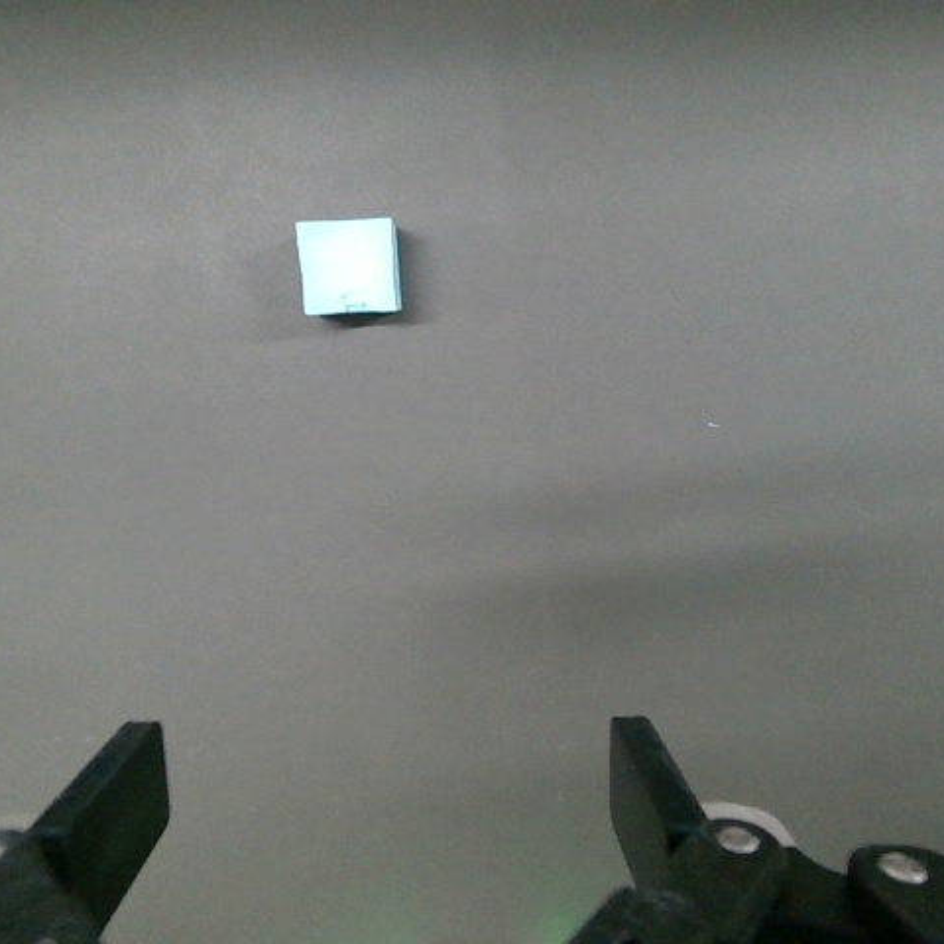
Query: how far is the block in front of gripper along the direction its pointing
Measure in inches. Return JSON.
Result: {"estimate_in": 13.3}
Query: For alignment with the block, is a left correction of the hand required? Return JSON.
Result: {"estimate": true}
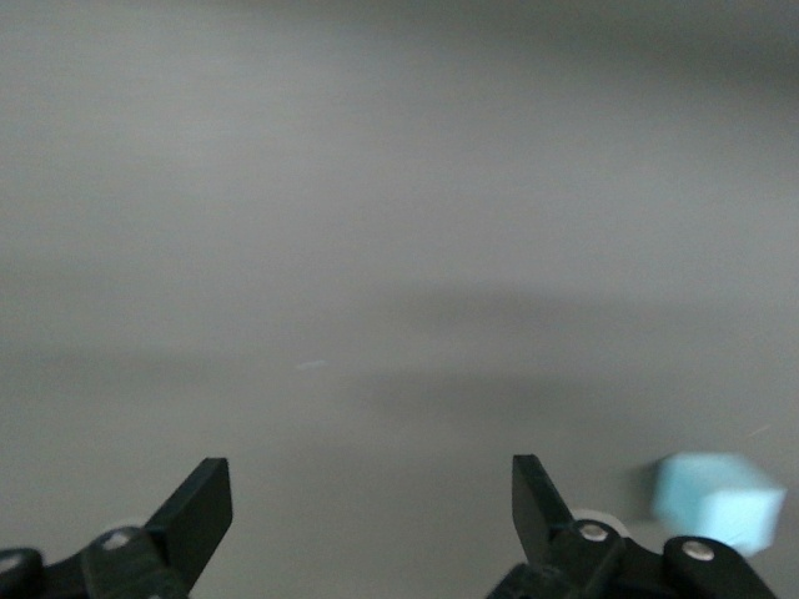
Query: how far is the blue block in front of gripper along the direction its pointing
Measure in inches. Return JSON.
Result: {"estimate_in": 9.2}
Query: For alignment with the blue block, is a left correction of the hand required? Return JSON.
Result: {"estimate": false}
